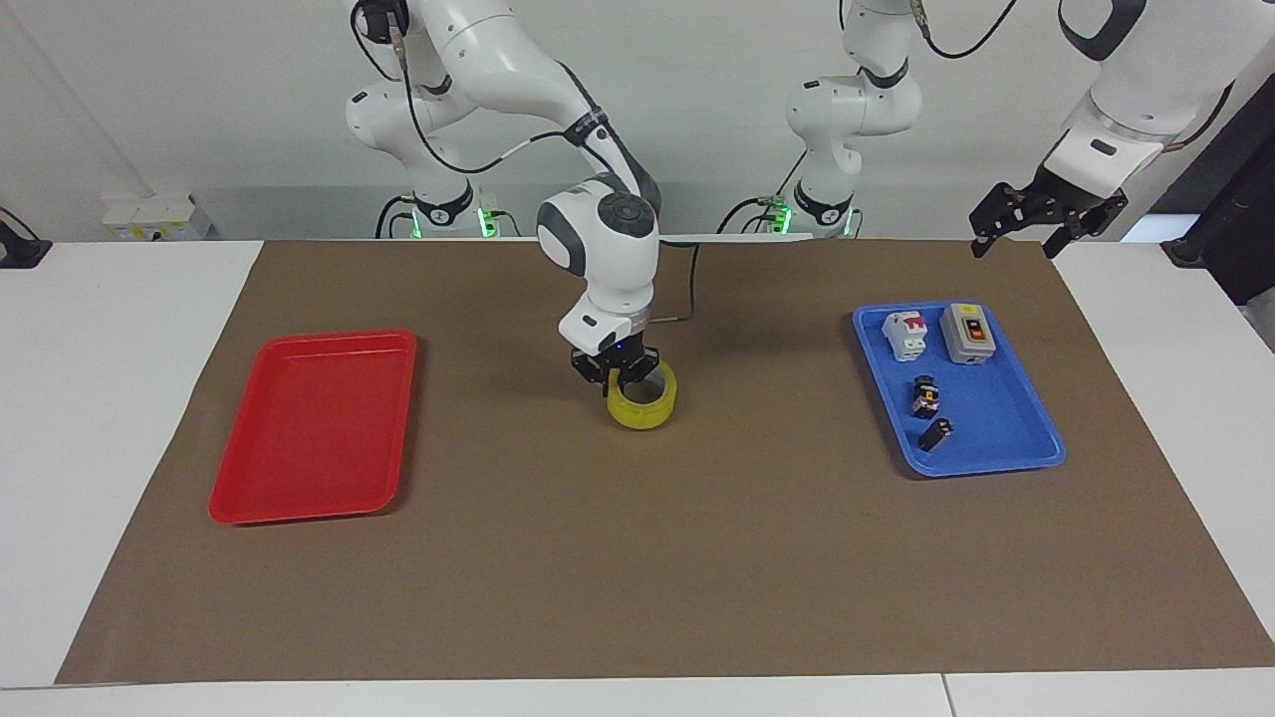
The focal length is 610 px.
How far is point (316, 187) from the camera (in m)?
1.85
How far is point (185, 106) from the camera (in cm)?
162.2
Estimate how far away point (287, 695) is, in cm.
76.2
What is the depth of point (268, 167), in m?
1.78
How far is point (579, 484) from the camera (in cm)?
93.5
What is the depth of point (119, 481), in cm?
92.1
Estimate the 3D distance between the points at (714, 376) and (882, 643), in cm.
46.6
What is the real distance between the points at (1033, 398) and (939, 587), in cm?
38.0
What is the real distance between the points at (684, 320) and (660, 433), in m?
0.25
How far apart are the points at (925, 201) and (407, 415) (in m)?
1.77
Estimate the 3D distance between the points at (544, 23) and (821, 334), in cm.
102.9
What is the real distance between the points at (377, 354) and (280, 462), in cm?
23.0
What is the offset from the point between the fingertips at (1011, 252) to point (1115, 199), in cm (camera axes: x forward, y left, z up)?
-8.6, -6.0, 4.2
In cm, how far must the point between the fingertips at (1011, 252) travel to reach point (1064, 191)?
13.3
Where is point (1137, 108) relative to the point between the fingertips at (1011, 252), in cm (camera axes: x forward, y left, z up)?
-21.4, 2.1, 9.0
